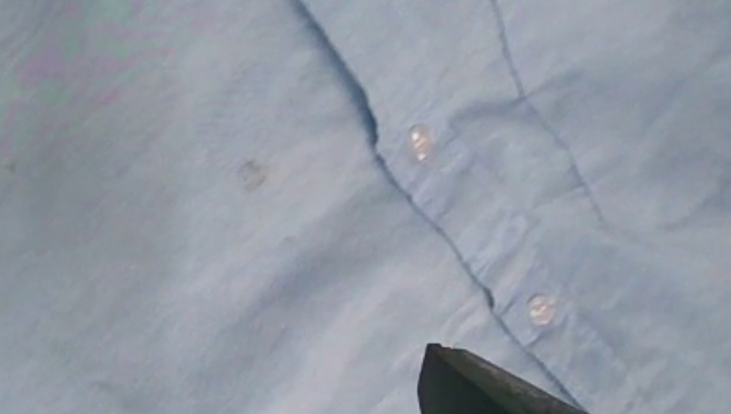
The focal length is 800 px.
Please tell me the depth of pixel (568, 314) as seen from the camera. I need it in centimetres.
About 33.2 centimetres

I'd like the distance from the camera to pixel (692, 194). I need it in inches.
About 14.6 inches

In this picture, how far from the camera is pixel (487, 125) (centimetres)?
About 31.0 centimetres

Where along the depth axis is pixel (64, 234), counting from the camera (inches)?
About 9.0 inches

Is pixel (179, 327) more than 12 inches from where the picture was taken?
No

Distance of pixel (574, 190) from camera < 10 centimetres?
No

